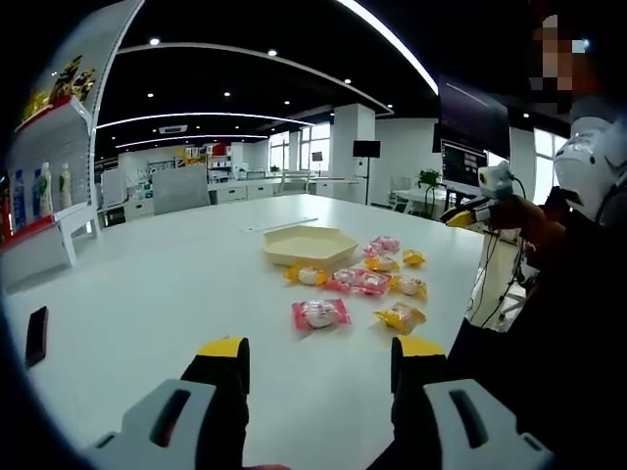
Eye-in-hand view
farther item, pixel (408,183) vs pixel (451,261) ... pixel (408,183)
which nearer pixel (402,209) or pixel (288,321) ... pixel (288,321)
pixel (197,314) z-depth ... 0.239 metres
pixel (251,160) minus pixel (174,254) depth ... 5.847 metres
pixel (451,261) to pixel (408,183) straight line ... 3.567 metres
pixel (251,160) to pixel (174,254) straight line ... 6.704 metres
pixel (197,314) to pixel (402,209) straight line ... 2.724 metres
